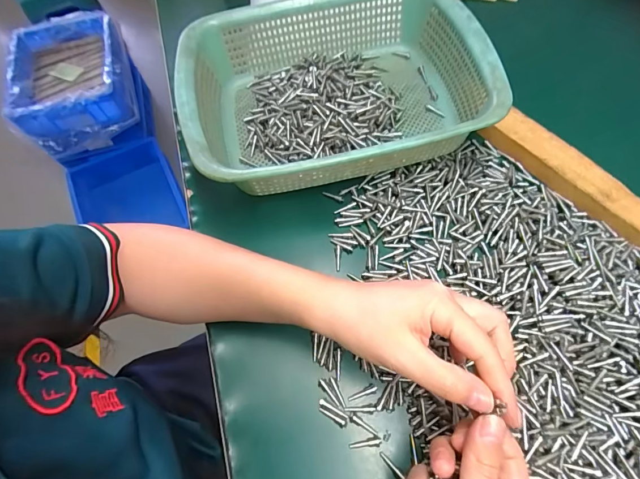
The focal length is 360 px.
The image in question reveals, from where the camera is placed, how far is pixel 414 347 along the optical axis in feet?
0.676

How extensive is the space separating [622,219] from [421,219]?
18.8cm

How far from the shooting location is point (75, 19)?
41.86 inches

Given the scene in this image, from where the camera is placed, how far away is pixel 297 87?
39.9 centimetres

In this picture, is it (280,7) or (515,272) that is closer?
(515,272)

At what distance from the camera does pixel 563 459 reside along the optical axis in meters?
0.254

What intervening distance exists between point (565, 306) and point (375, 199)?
19.0 cm

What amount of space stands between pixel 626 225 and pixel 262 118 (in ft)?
1.253

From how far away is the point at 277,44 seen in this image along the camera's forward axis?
409 millimetres

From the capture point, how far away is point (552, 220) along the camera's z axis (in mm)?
330

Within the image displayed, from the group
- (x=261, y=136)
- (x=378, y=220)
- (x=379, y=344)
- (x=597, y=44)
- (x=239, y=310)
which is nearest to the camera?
(x=379, y=344)

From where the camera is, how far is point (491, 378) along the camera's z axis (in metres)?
0.199

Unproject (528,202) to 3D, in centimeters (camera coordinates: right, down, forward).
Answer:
(21.0, -3.8, 34.8)

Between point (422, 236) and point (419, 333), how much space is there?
0.494 ft

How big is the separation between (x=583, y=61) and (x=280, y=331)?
50.8 centimetres

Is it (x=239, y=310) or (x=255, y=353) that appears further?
(x=255, y=353)

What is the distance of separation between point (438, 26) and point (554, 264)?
27.5 cm

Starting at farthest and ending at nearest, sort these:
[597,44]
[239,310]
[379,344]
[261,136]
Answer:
[597,44] > [261,136] > [239,310] > [379,344]

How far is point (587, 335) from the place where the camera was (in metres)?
0.281

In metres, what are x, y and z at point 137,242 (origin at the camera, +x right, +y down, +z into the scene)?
(-0.147, 0.002, 0.299)

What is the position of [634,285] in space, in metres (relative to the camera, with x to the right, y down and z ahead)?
(0.270, 0.040, 0.295)

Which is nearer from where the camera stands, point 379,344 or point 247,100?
point 379,344

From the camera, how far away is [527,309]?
0.301 metres
